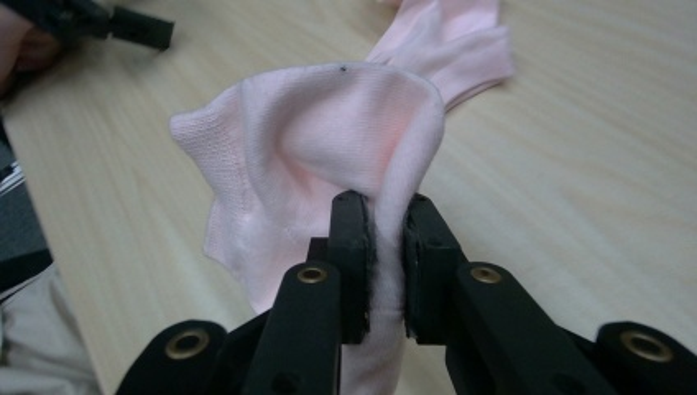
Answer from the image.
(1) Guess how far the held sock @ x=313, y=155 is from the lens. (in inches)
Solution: approximately 3.9 inches
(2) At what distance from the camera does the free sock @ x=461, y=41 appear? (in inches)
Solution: approximately 8.8 inches
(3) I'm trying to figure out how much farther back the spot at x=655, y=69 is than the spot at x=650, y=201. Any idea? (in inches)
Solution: approximately 1.1 inches
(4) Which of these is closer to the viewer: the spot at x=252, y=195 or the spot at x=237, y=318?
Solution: the spot at x=252, y=195
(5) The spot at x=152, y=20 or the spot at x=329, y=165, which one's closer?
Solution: the spot at x=329, y=165
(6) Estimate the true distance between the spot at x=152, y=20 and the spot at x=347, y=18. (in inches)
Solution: approximately 5.7 inches
